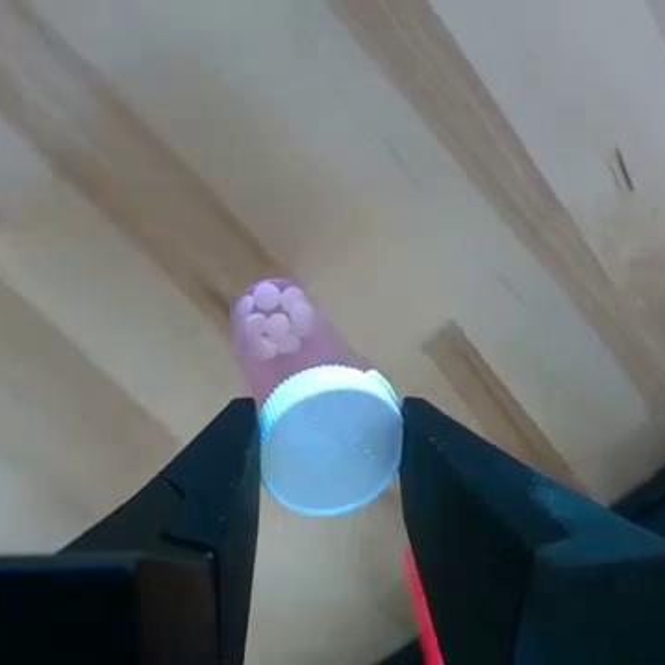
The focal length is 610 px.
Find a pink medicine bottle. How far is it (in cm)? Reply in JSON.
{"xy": [332, 425], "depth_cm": 9.9}
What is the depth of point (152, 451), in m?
0.184
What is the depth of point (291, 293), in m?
0.160
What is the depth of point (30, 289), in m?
0.164
